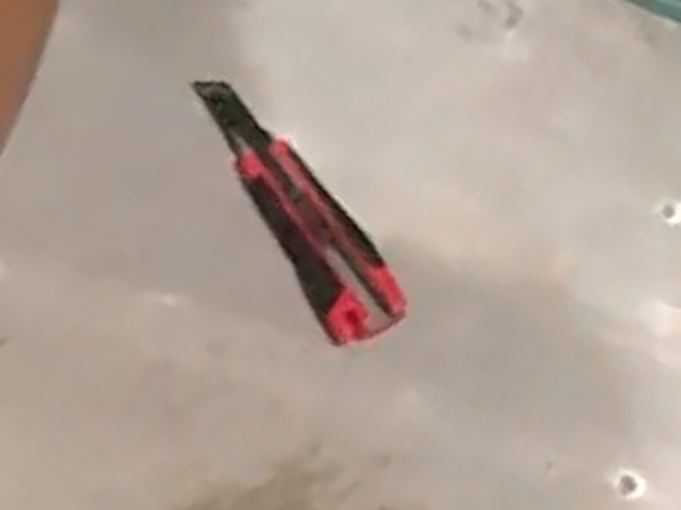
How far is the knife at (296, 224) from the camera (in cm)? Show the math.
Opposite edges: (222, 81), (367, 340)
True span parallel to the image plane ≈ 15.3 cm
Span in pixels = √((367 - 222)² + (340 - 81)²) = 297 px
Focal length ≈ 1320 px
Depth = focal length × true span / span in pixels = 1320 × 15.3 / 297 = 68.0 cm
